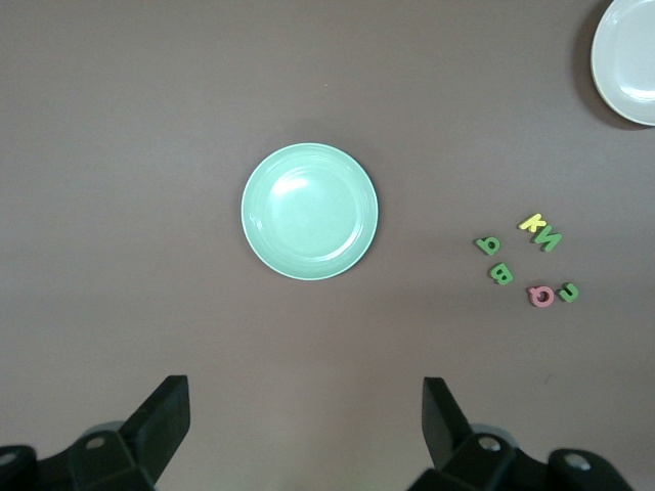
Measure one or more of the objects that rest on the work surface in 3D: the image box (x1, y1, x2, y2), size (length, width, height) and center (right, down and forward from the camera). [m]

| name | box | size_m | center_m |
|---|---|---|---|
| mint green plate | [242, 143, 378, 280] | [0.195, 0.195, 0.020] | [-0.026, -0.050, 0.594] |

